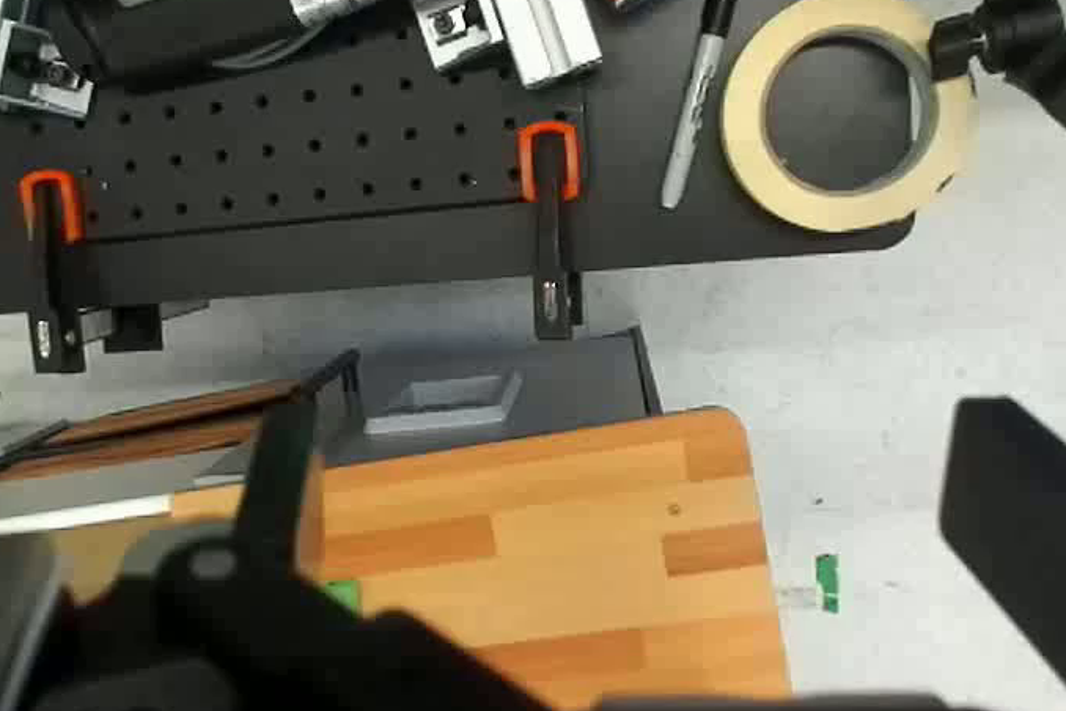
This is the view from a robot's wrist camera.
(1) After exchanging the two side halves of this picture, would the right half contain the tape roll?
Solution: no
(2) To blur out the tape roll for privacy, which half of the image can stay sharp, right or left?
Solution: left
